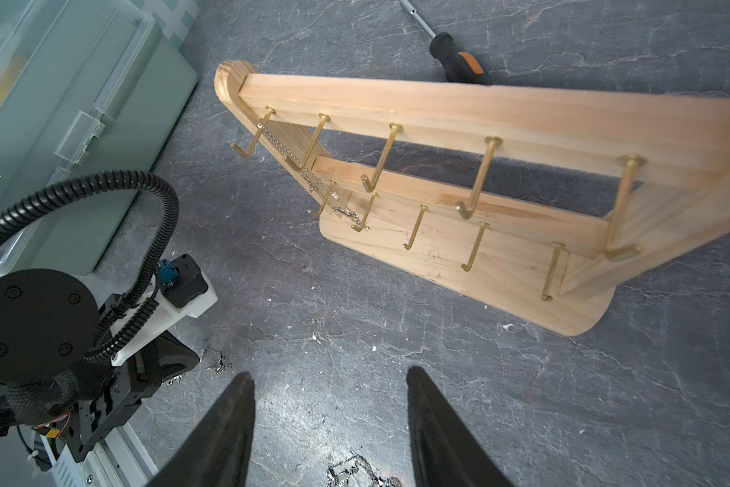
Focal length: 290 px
gripper advance to level with the screwdriver at (x=462, y=68) - 270 millimetres
the screwdriver at (x=462, y=68) left/right of gripper - right
